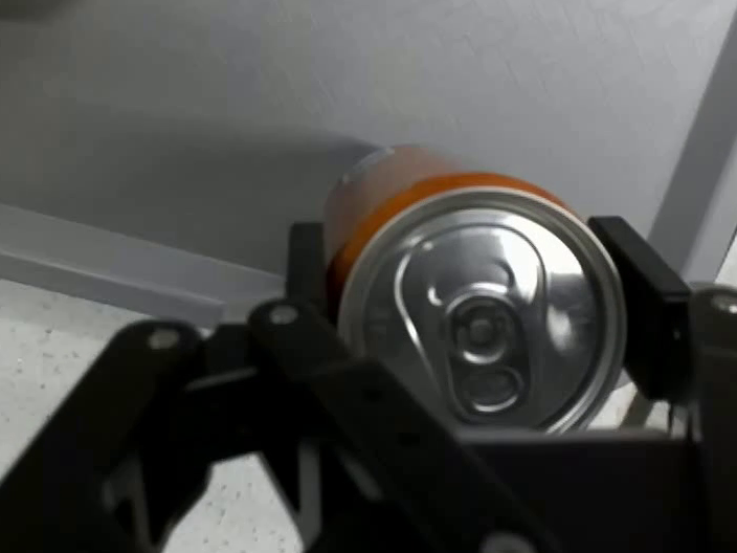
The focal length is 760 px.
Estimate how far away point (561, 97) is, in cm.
26.5
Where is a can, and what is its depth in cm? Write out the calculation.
Position in the image: (475, 287)
Edge pixels: (327, 246), (624, 348)
Size in the image = √((624 - 327)² + (348 - 246)²) = 314 px
Real size ≈ 6.2 cm
Depth = focal length × real size / size in the image = 760 × 6.2 / 314 = 15.0 cm
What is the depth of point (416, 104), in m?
0.27
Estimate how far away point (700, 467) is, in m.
0.08
